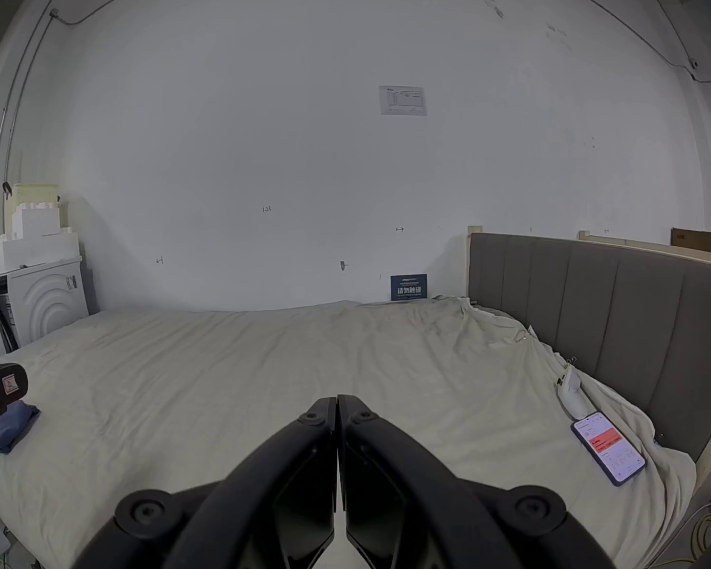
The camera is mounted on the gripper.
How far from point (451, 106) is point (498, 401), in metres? 1.307 metres.
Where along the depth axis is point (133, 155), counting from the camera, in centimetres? 107.1 centimetres.
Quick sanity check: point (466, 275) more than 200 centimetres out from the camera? No.
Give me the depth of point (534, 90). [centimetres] 109.6 centimetres.
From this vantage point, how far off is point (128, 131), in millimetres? 1034 millimetres.
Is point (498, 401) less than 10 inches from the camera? No.
